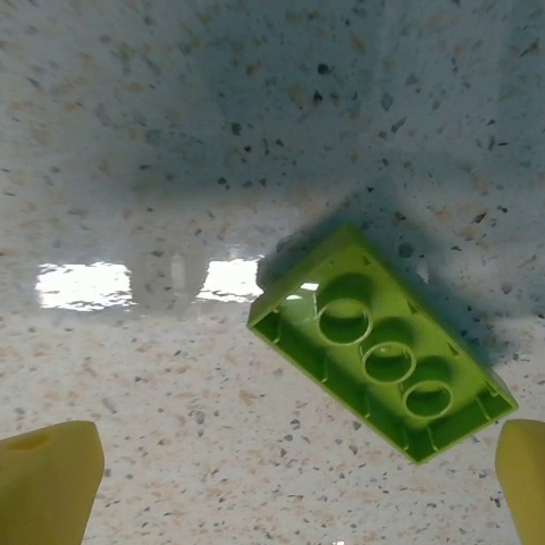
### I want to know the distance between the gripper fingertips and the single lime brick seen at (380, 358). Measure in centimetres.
About 3.1 cm straight-line.

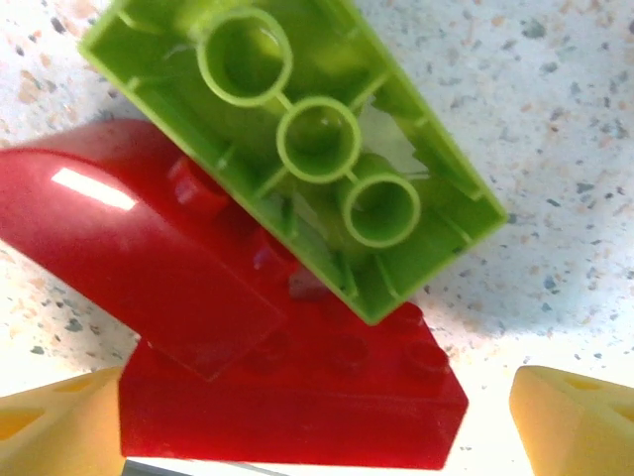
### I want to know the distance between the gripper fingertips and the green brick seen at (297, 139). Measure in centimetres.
About 5.8 cm straight-line.

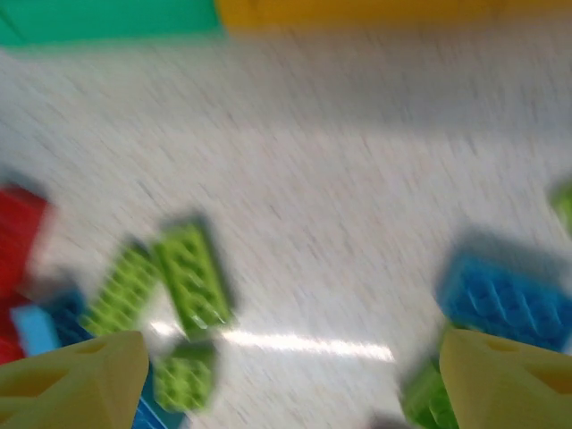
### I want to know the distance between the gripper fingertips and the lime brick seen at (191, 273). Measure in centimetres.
About 13.0 cm straight-line.

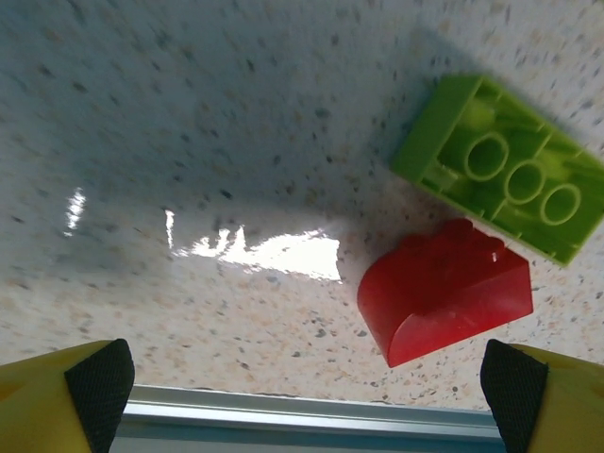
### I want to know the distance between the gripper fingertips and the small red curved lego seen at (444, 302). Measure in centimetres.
About 4.3 cm straight-line.

